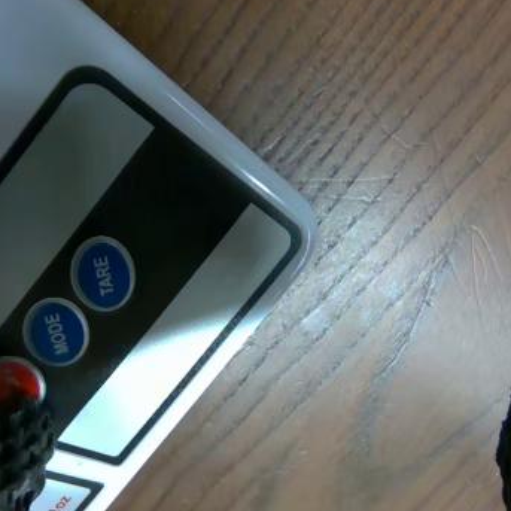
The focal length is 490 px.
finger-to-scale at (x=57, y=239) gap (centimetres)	5.3
